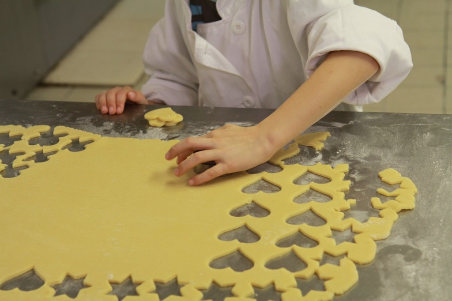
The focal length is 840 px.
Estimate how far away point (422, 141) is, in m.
1.159
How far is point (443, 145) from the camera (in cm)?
114.8
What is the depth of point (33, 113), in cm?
135.1
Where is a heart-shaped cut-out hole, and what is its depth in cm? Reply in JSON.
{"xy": [232, 262], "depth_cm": 95.4}
